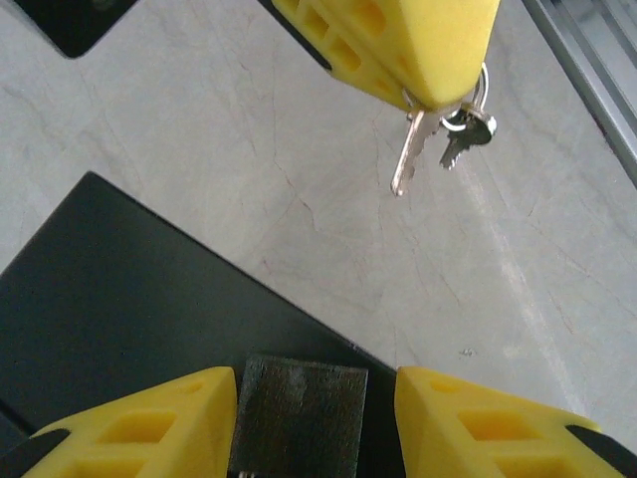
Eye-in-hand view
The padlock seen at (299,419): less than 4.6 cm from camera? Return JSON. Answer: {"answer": false}
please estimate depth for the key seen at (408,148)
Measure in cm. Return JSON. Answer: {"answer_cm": 9.9}
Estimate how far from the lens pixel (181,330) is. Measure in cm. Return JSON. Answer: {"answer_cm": 11.3}
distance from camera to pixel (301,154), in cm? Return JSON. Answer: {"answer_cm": 31.6}
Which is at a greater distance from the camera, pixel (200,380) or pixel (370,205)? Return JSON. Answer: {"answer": "pixel (370,205)"}
